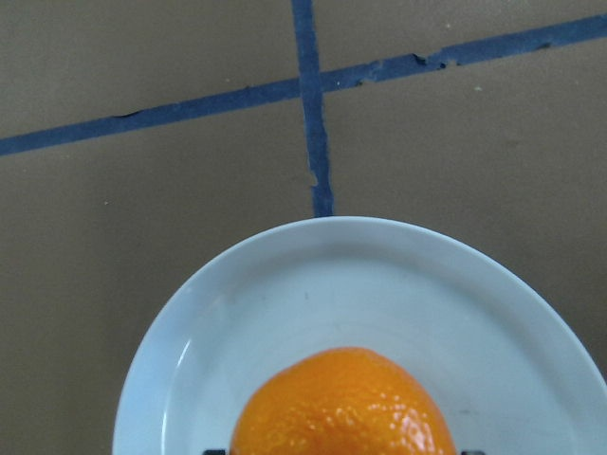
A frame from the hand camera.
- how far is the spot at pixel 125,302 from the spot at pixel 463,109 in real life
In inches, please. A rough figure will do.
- 7 inches.
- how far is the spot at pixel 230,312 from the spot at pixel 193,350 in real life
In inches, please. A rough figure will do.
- 1 inch.
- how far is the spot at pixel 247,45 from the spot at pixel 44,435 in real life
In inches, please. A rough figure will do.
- 9 inches.
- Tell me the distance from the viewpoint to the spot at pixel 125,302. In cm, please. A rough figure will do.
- 21 centimetres.
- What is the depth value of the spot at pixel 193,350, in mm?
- 190 millimetres.
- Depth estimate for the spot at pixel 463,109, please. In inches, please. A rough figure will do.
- 7 inches.
